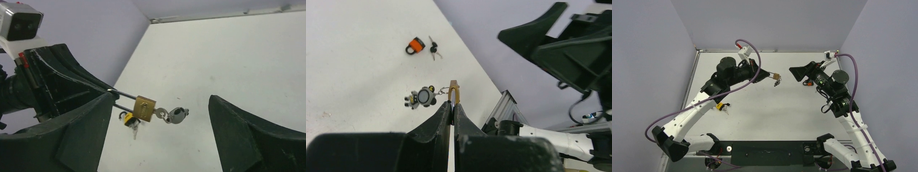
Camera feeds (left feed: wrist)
In this image, how far are the gripper's fingertips from the key at (161, 112) (cm)?

About 9.5 cm.

If the gripper moves 6 cm in the direction it points, is it still short of the padlock at (144, 109), or not?

No.

Is the padlock at (144, 109) leftwards compared to the claw?

Yes.

